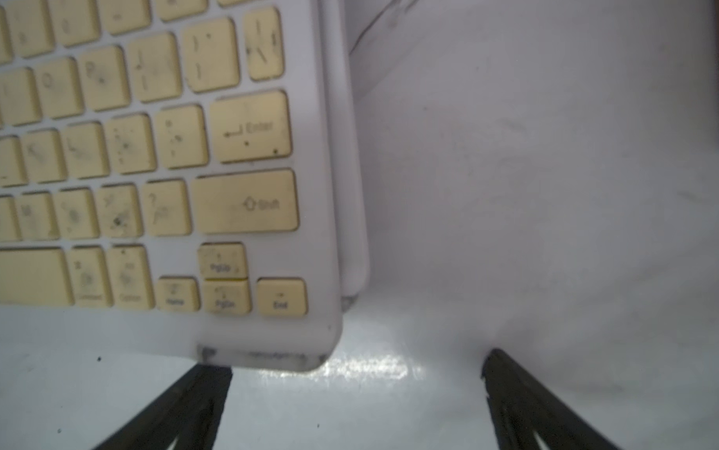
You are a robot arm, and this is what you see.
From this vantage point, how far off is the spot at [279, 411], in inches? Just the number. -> 4.7
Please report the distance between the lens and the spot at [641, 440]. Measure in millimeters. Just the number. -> 95
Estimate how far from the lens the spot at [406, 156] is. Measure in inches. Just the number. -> 3.7
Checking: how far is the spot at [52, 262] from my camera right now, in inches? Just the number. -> 3.3
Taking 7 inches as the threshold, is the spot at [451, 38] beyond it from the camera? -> No.
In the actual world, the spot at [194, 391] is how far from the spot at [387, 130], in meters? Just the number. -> 0.098
